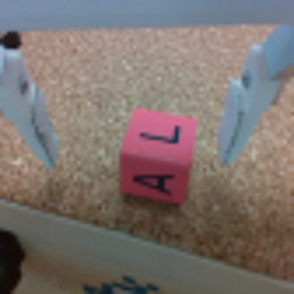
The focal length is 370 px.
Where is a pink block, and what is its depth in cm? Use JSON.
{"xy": [155, 155], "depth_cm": 18.0}
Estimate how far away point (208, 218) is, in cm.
20.0
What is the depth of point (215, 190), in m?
0.211
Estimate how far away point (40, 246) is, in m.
0.243
